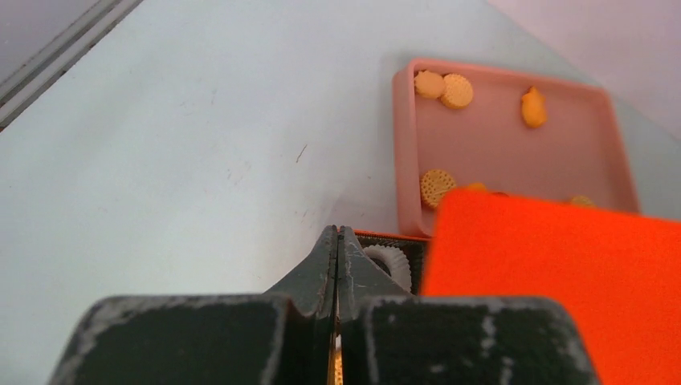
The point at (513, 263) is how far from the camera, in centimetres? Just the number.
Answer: 23.0
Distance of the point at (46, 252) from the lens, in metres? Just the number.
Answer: 0.306
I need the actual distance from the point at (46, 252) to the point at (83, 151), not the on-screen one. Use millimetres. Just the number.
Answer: 99
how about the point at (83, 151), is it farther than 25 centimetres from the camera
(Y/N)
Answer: Y.
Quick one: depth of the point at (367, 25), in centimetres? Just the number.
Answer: 46.3
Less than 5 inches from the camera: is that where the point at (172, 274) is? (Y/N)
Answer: N.
